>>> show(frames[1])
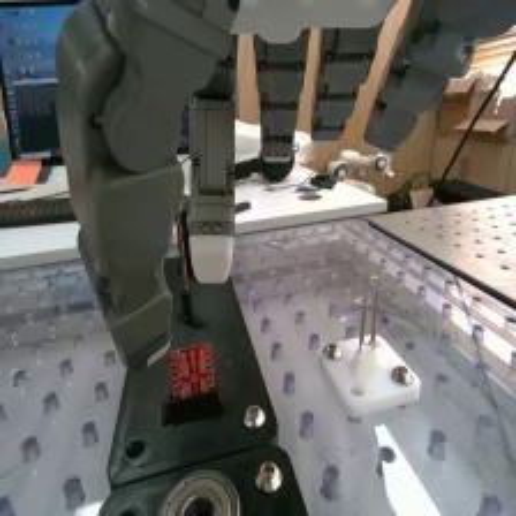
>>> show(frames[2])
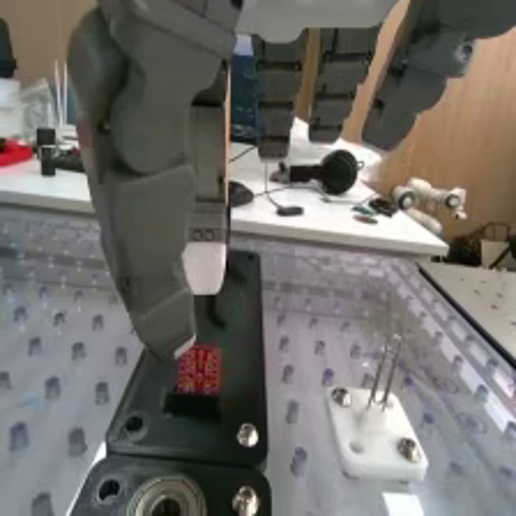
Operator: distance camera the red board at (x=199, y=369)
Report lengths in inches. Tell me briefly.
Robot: Around 5.7 inches.
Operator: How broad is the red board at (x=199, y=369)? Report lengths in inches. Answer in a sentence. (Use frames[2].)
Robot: I'd say 0.7 inches.
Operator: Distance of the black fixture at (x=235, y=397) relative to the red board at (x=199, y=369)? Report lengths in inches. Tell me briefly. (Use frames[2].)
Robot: approx 0.9 inches
